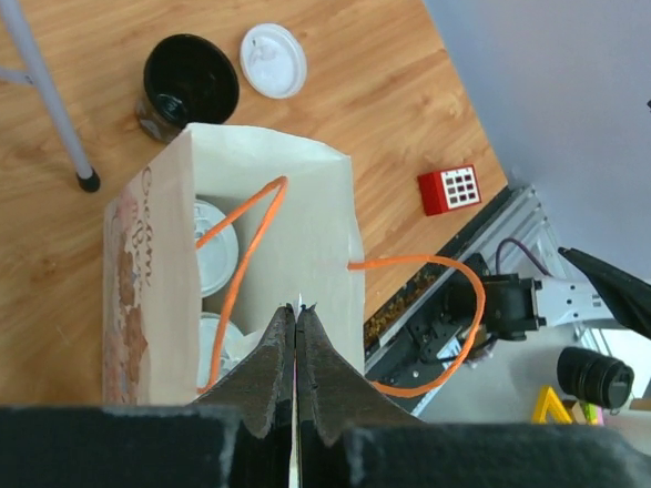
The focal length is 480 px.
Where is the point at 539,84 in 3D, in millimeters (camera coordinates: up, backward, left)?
(260, -806, -349)

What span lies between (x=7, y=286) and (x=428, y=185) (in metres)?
0.56

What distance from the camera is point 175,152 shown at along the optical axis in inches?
10.67

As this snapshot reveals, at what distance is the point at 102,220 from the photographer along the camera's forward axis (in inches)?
18.66

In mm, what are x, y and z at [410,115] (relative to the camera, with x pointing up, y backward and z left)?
(197, -750, -130)

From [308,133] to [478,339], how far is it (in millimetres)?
411

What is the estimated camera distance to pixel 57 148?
1.509 ft

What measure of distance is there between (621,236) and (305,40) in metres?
0.63

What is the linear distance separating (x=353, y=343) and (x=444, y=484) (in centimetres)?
29.3

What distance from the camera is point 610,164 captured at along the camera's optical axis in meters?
0.80

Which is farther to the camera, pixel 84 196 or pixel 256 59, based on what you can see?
pixel 256 59

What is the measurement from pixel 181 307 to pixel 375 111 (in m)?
0.53

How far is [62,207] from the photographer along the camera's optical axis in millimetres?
456

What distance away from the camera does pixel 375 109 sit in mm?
710

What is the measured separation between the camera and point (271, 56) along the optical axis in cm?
60.7

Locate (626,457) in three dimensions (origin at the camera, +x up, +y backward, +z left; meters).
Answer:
(-0.015, -0.034, -0.021)

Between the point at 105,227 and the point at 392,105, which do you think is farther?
the point at 392,105

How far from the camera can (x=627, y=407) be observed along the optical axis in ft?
3.09

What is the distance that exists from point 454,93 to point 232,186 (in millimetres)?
580

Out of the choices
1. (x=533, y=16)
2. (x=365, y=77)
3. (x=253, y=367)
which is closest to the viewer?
(x=253, y=367)

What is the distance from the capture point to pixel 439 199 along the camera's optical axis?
725 millimetres

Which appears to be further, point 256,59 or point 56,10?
point 256,59

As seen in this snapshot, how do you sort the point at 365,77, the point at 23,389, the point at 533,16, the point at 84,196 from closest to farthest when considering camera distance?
1. the point at 23,389
2. the point at 84,196
3. the point at 365,77
4. the point at 533,16
